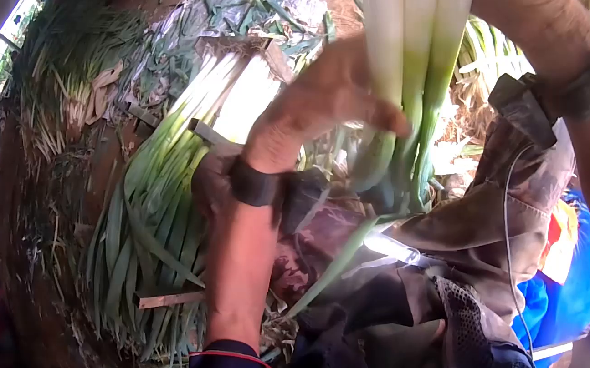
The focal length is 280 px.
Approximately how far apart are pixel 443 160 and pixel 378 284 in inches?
20.55

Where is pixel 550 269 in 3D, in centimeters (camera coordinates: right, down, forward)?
(67.0, 25.4, 49.5)

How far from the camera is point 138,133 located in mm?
668

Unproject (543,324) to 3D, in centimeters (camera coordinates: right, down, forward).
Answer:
(67.1, 42.9, 48.2)

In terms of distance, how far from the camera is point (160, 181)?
56.6 cm

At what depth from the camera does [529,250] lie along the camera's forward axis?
30.2 cm

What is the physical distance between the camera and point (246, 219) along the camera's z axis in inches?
10.90

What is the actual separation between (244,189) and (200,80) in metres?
0.582

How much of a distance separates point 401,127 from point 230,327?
26.9 cm

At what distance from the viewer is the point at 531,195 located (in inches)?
11.28

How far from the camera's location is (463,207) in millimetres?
386

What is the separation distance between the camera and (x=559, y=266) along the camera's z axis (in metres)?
0.483

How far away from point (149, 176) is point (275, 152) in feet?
1.490

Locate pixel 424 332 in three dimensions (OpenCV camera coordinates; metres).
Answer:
(0.159, 0.202, 0.304)

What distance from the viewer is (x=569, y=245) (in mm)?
485

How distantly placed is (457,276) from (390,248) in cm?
12.5

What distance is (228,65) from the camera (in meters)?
0.715
